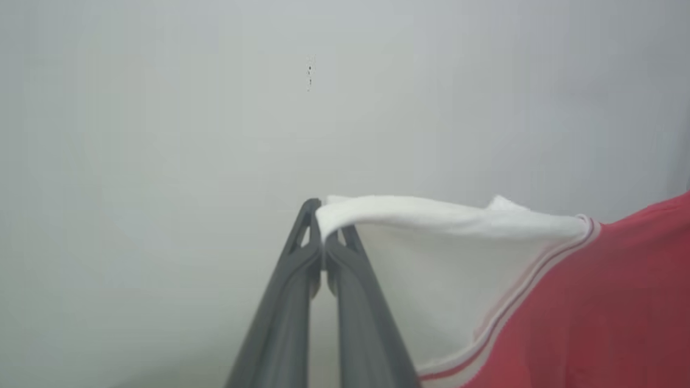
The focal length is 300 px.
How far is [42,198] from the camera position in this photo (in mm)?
554

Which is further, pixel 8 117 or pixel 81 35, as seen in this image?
pixel 8 117

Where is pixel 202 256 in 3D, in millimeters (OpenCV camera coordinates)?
(-304, 133, 630)

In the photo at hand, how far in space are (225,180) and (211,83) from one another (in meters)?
0.193

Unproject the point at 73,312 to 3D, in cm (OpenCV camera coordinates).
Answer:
(-58.8, 25.8, 60.9)

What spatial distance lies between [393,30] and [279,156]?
32.0 centimetres

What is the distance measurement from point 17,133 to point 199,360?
1.978 feet

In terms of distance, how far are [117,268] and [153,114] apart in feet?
1.101

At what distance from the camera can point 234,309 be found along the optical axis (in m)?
0.665

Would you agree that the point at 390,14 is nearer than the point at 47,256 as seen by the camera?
Yes

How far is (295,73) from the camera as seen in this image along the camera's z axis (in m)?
0.518

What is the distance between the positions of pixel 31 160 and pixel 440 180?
84.6 cm

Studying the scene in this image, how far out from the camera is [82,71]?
0.441m

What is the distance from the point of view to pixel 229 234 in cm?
62.9

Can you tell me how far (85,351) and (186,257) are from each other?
1.080 feet

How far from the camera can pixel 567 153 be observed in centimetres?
73.0

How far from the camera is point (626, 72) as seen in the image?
71.3 centimetres

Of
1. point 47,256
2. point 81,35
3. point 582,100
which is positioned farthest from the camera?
point 582,100

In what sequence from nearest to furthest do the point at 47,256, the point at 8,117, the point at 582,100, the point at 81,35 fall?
the point at 81,35, the point at 8,117, the point at 47,256, the point at 582,100

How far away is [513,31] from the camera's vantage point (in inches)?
22.44

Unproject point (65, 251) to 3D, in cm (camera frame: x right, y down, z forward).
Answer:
(-58.0, 12.1, 58.2)

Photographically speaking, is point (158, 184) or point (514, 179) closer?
point (158, 184)

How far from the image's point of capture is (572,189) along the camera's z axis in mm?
753
